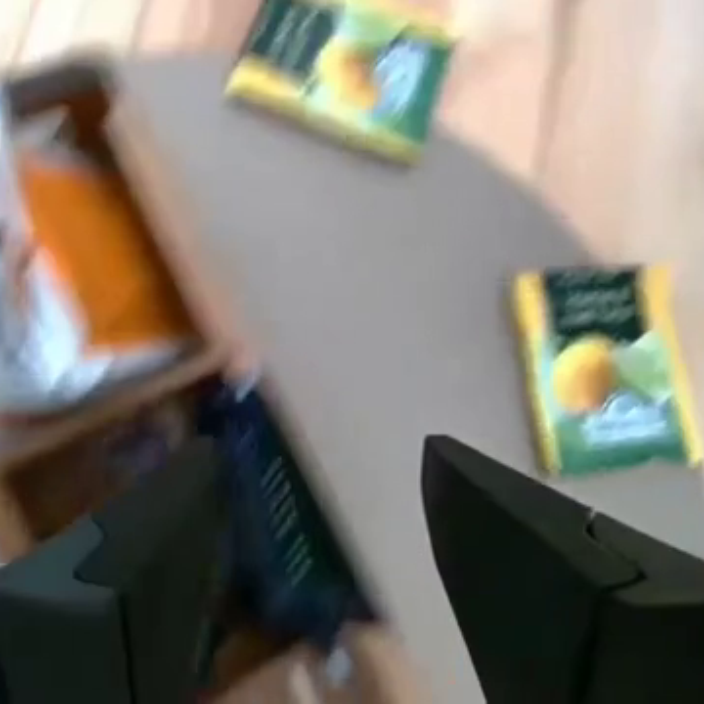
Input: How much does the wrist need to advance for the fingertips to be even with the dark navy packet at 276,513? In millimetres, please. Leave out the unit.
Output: 19
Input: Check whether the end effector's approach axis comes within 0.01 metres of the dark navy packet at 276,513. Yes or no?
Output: no
